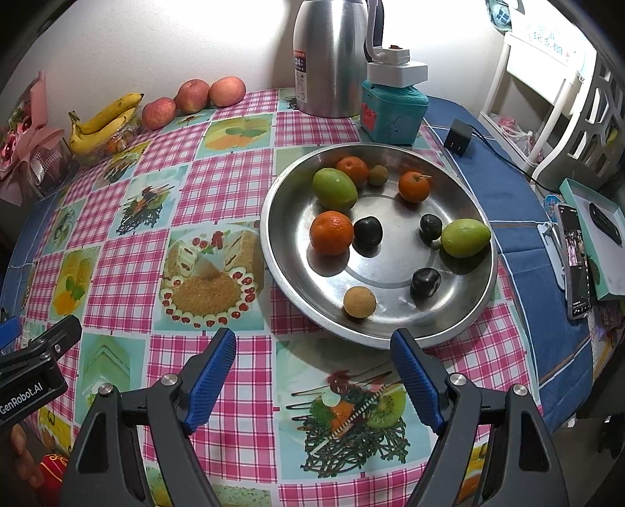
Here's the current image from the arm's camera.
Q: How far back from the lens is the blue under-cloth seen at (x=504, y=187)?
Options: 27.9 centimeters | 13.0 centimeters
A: 27.9 centimeters
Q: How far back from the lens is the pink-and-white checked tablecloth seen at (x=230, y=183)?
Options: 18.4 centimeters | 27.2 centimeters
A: 27.2 centimeters
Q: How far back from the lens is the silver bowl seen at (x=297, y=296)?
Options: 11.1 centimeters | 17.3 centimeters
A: 17.3 centimeters
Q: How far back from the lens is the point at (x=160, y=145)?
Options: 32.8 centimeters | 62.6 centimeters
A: 32.8 centimeters
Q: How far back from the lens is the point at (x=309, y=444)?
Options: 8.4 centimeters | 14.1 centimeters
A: 14.1 centimeters
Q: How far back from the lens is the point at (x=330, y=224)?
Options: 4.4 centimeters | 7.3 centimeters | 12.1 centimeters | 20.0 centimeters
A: 20.0 centimeters
